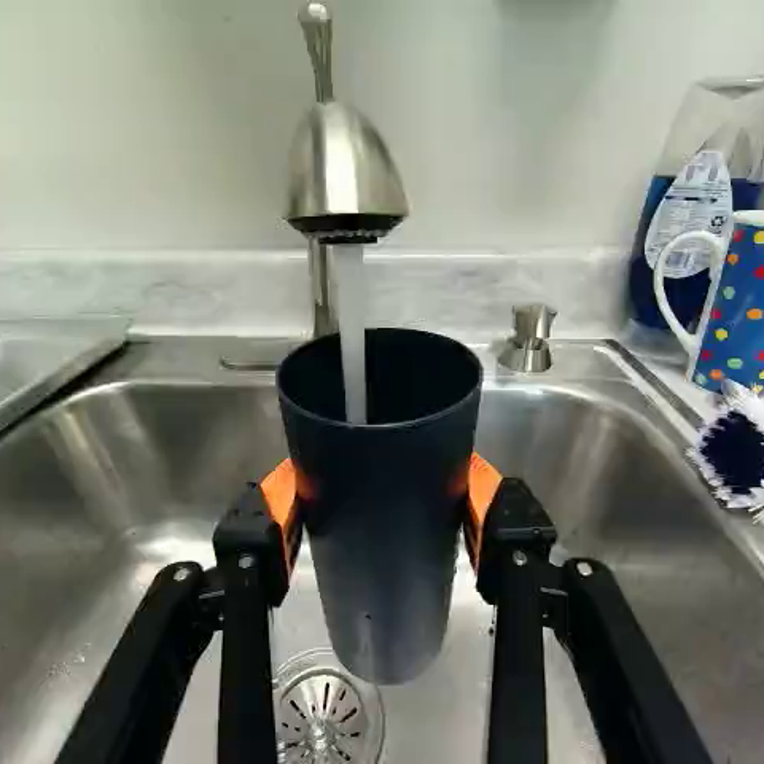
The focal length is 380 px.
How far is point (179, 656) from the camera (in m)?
0.11
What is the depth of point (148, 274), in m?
0.46
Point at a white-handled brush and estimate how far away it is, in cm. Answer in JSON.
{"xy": [755, 456], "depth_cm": 21.9}
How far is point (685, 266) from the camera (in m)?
0.35
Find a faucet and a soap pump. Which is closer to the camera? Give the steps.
Faucet: at (344, 167), depth ≈ 14.4 cm
Soap pump: at (530, 338), depth ≈ 37.5 cm
Comparison: 14.4 < 37.5
Answer: faucet
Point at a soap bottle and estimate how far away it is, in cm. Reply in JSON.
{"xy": [699, 201], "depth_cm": 33.1}
